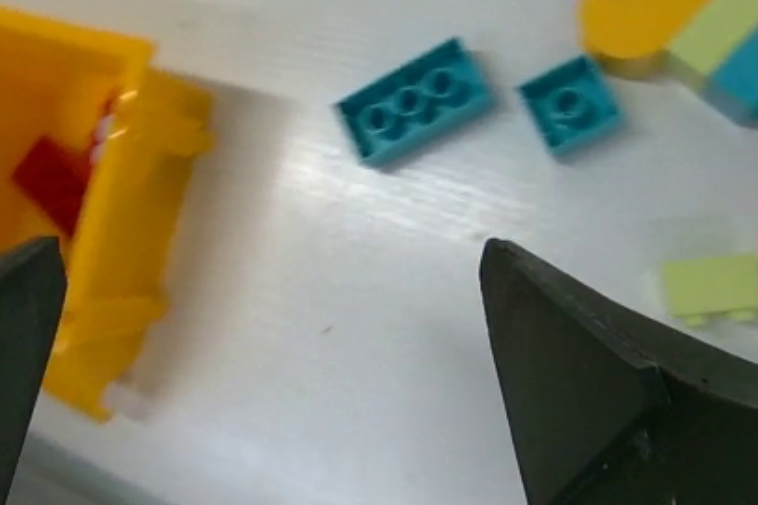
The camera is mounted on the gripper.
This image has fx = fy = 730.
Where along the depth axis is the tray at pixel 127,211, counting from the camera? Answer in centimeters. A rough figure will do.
33 cm.
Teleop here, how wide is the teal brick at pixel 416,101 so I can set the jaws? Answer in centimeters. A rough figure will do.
4 cm.
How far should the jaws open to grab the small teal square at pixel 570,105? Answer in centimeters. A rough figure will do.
3 cm.
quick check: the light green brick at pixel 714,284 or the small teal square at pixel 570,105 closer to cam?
The light green brick.
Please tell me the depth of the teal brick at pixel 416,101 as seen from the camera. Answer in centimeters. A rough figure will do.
33 cm.
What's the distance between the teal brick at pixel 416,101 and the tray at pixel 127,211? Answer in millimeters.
139 mm.
